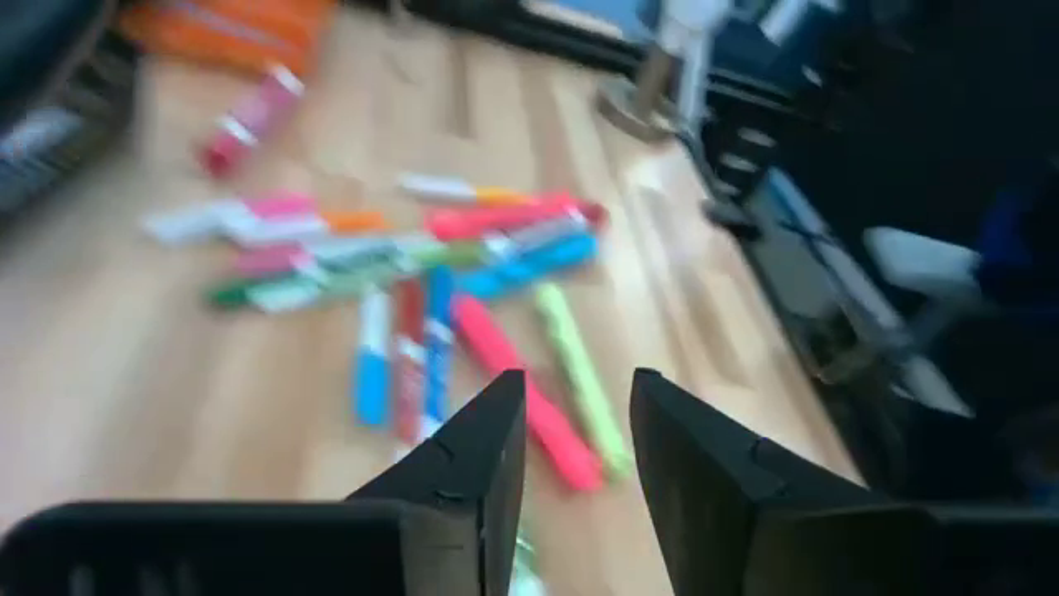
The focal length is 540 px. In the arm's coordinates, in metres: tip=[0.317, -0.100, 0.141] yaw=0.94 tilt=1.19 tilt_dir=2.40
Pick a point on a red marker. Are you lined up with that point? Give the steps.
Red marker: at (409, 389)
Going straight down, the gripper lands: below the image
Offset right in the image ~ -0.036 m
Offset up in the image ~ 0.096 m
Image right, in the arm's axes = (cos(yaw), sin(yaw)) = (cos(0.94), sin(0.94)) = (0.590, 0.808)
Image up, in the arm's axes = (-sin(yaw), cos(yaw)) = (-0.808, 0.590)
Move = offset right * image right + offset up * image up = -0.036 * (0.590, 0.808) + 0.096 * (-0.808, 0.590) = (-0.099, 0.028) m
Goal = tip + move = (0.317, -0.100) + (-0.099, 0.028) = (0.218, -0.072) m
Distance to move = sqrt((-0.099)**2 + 0.028**2) = 0.103 m
Lined up (within 0.02 m)? 0.103 >= 0.02, so no
